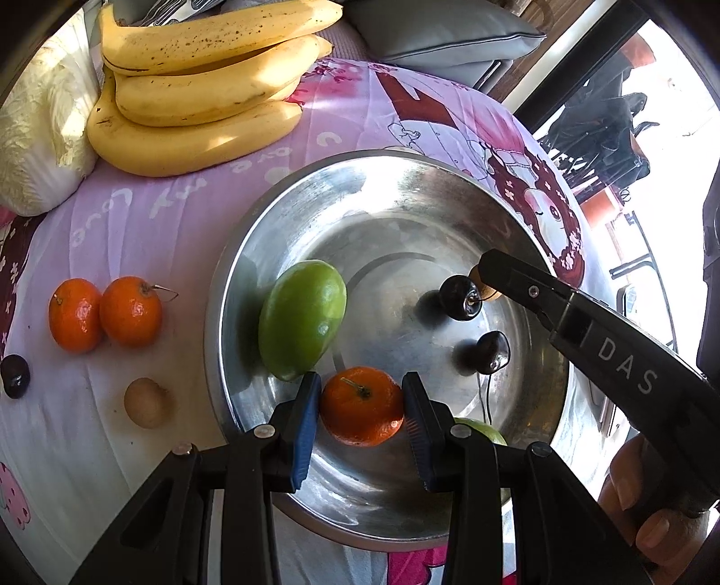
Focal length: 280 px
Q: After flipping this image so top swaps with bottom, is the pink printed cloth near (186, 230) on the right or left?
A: left
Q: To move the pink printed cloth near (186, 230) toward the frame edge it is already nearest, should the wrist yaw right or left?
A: right
